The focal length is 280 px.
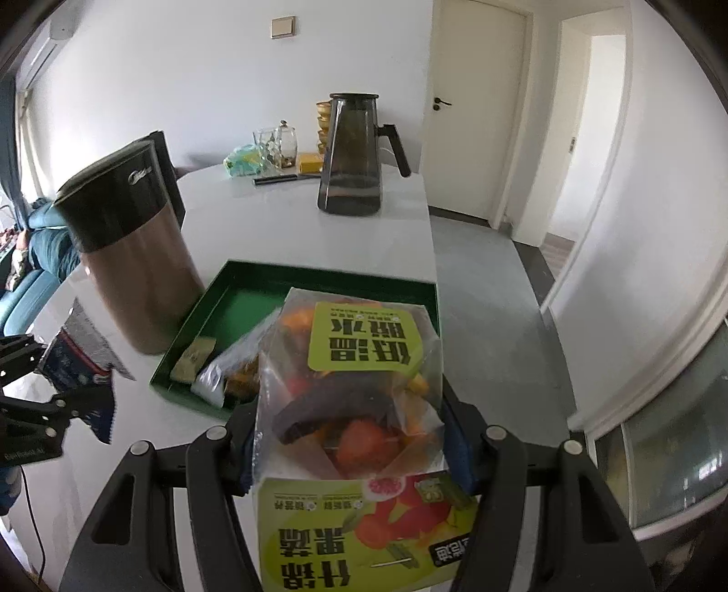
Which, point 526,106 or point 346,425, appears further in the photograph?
point 526,106

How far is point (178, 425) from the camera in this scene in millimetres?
231

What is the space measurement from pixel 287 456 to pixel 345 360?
0.035m

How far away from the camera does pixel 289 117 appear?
0.776 metres

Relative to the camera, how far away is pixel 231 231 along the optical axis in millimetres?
492

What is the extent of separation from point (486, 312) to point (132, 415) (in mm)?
1552

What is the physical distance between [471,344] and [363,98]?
1.174 meters

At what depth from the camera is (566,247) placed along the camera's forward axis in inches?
80.37

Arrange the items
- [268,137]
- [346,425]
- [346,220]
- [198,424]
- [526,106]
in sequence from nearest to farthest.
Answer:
[346,425], [198,424], [346,220], [268,137], [526,106]

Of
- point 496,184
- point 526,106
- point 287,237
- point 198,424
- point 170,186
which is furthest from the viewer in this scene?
point 496,184

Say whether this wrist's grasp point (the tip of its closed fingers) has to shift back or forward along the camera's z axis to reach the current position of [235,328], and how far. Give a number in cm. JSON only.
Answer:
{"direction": "forward", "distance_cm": 19.5}

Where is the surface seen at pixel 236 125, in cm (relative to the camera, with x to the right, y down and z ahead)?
(-44.0, -66.2, 80.9)

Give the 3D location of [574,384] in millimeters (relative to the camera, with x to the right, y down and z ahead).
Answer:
(1059, 382, 1004)

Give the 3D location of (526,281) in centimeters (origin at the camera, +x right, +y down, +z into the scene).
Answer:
(116.2, -16.2, 164.8)

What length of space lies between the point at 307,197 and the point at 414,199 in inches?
9.75

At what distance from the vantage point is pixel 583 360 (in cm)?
97.1

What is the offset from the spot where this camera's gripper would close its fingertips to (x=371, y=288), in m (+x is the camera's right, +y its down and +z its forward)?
(0.019, -0.059, 0.237)

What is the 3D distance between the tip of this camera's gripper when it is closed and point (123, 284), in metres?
0.269

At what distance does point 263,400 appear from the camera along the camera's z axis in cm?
7.9

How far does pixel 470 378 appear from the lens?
3.736ft

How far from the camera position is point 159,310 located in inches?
10.32

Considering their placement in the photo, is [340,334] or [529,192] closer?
[340,334]

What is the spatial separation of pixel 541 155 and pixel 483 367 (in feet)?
5.137

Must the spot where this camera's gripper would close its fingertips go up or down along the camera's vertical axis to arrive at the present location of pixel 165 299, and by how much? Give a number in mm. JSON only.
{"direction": "up", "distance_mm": 43}

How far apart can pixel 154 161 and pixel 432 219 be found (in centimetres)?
218.1

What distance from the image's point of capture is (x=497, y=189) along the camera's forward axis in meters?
1.989

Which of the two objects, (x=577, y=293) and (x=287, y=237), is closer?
(x=287, y=237)
